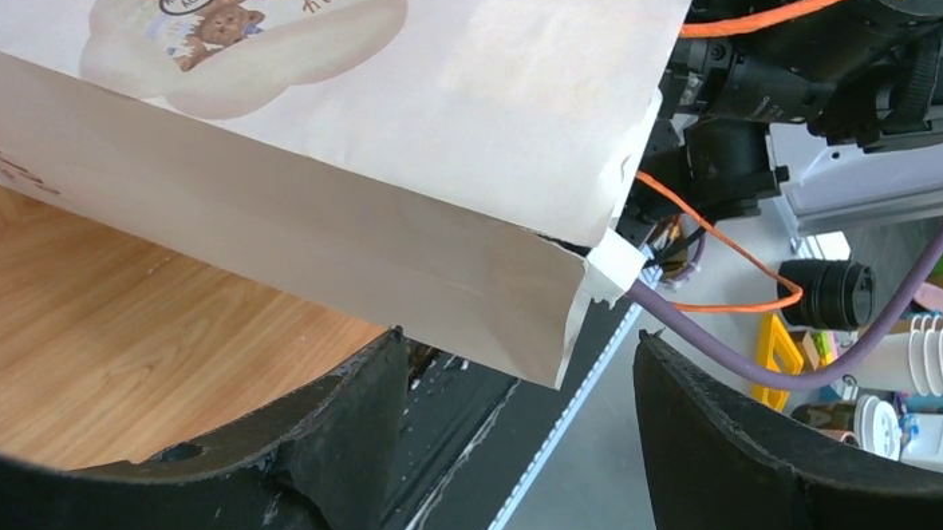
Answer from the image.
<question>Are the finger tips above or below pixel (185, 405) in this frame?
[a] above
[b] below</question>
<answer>[a] above</answer>
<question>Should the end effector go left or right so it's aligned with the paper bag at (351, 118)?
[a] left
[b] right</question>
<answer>[a] left</answer>
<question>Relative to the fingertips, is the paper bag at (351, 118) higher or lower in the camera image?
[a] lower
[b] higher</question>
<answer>[b] higher</answer>
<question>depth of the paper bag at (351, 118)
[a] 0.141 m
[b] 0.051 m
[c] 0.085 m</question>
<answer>[a] 0.141 m</answer>
